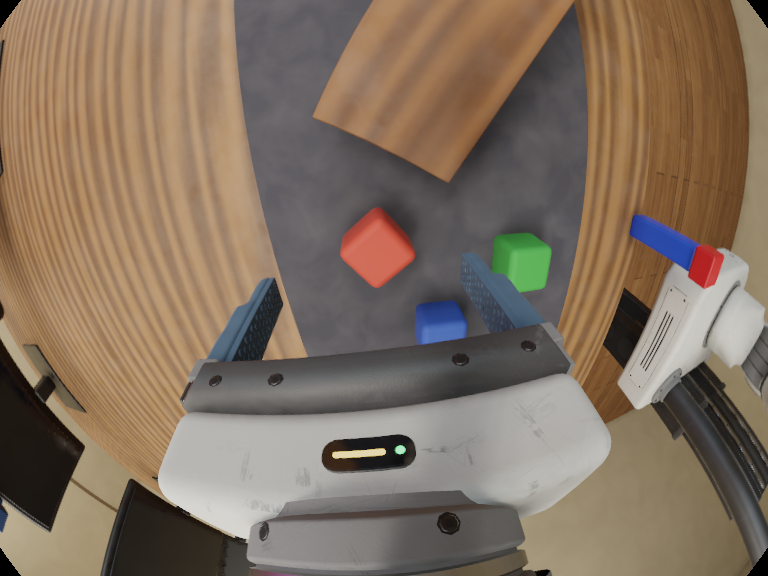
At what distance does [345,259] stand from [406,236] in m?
0.069

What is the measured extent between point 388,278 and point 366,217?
0.065 metres

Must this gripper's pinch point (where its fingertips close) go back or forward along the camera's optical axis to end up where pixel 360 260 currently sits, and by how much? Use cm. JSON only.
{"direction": "forward", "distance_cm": 9.1}

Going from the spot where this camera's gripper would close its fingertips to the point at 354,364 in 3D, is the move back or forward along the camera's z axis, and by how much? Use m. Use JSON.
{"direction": "back", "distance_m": 0.090}

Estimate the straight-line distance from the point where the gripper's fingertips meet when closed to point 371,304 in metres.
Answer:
0.177

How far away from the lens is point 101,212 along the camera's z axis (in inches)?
9.47

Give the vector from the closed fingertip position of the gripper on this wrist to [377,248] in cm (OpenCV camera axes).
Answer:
(0.3, -3.0, 8.6)

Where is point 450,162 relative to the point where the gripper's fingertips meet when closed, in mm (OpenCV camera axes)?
(65, -101, 51)

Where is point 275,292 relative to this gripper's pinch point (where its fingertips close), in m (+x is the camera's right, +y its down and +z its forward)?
(-0.055, 0.008, -0.008)

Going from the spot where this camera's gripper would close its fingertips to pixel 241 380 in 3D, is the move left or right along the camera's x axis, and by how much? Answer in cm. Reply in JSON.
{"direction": "left", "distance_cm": 3.2}

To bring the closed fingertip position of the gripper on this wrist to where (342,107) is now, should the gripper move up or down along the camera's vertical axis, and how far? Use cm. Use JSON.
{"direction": "up", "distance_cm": 13.7}

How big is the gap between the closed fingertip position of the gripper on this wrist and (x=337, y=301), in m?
0.178

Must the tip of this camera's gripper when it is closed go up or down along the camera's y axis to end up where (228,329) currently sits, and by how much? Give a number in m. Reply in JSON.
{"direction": "down", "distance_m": 0.024}

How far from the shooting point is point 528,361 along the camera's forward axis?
2.59 inches

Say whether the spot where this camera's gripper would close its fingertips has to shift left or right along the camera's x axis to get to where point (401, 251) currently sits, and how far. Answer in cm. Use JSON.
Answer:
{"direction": "right", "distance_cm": 2.5}

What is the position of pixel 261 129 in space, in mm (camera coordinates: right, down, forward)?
(-122, -158, 228)

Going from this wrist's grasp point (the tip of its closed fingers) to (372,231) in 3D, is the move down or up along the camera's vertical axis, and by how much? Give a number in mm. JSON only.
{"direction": "up", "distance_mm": 45}

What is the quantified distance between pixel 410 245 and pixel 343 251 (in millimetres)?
63

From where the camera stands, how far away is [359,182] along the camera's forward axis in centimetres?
26.6

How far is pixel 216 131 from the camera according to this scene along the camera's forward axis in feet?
0.740
